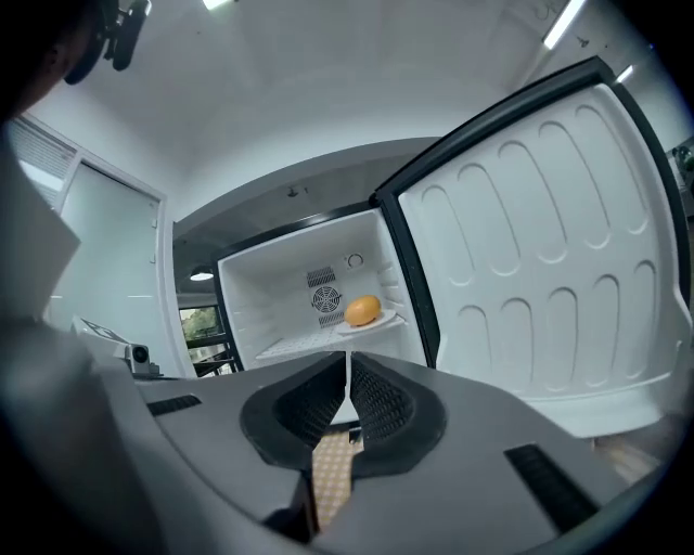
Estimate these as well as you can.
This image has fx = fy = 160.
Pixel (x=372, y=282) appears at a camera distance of 0.515 m.
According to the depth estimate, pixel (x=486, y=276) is 0.175 m from the camera.
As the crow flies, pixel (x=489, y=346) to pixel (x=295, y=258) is 0.462 m.
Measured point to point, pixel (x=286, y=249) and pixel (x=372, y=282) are 0.277 m apart.
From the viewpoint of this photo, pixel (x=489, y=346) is 0.179 m away.
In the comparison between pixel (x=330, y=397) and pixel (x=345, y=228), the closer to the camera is pixel (x=330, y=397).
